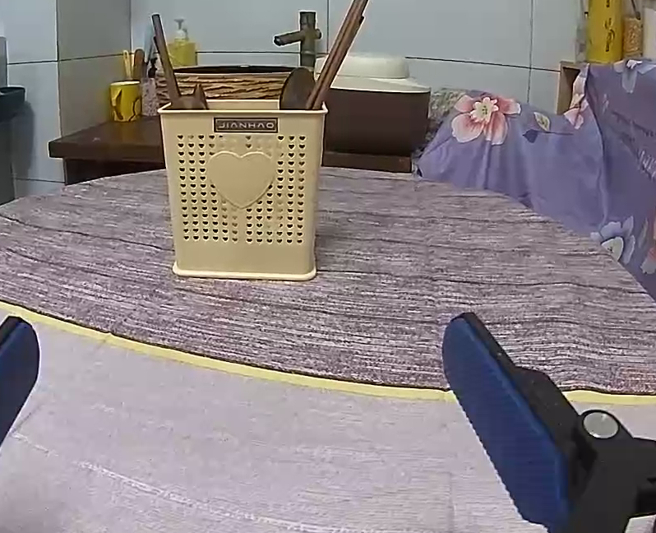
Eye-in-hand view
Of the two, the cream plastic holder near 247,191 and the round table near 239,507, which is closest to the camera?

I'd say the round table.

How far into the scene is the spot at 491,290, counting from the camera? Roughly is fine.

The camera is 459 millimetres from the spot at 491,290.

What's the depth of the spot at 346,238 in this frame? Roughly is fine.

561 millimetres or so.

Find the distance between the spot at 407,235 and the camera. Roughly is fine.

Roughly 575 millimetres.

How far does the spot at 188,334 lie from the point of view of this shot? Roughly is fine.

Looks like 377 millimetres.

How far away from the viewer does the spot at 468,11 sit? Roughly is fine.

Around 1257 millimetres.

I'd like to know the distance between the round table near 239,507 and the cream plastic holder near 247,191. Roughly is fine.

It comes to 272 millimetres.

